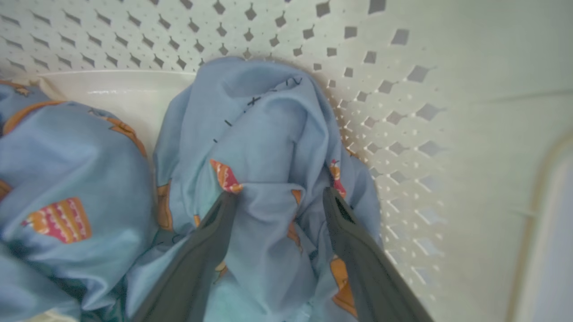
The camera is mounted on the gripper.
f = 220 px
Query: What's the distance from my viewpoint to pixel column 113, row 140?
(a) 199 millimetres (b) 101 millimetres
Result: (b) 101 millimetres
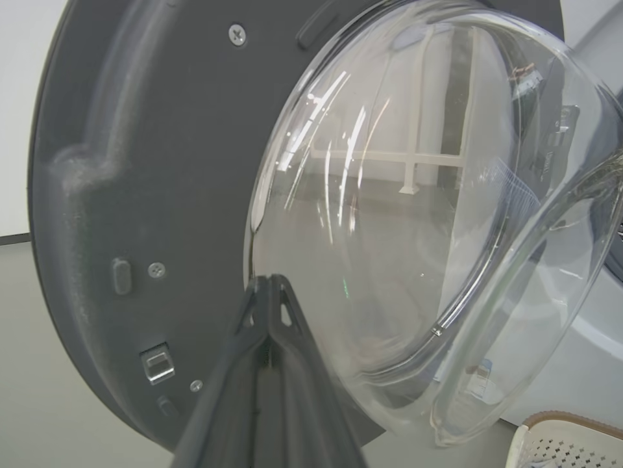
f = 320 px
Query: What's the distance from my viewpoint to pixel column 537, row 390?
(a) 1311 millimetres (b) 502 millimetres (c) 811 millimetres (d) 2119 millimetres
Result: (b) 502 millimetres
